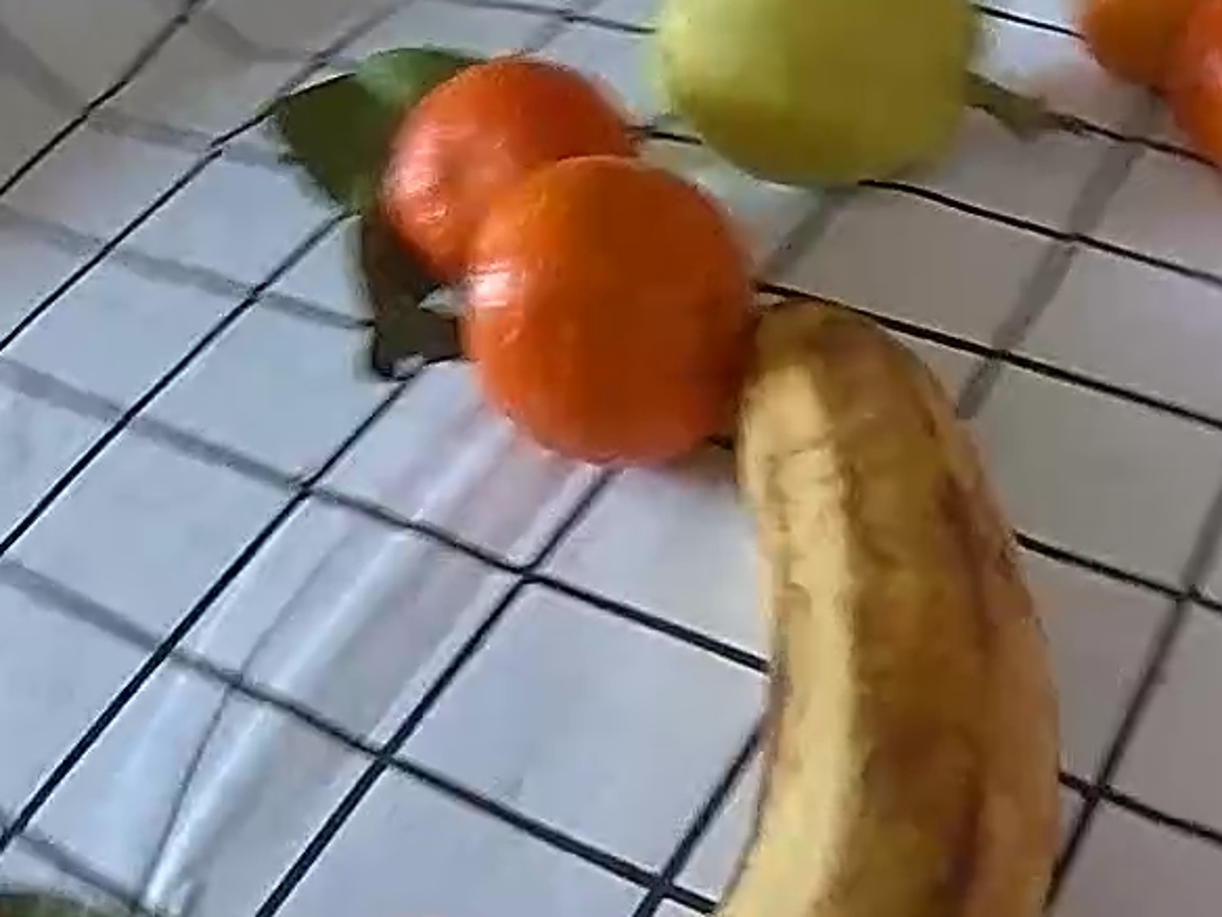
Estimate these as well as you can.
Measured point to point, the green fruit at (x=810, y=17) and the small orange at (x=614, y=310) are 79 mm apart.
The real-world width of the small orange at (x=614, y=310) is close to 44 mm.
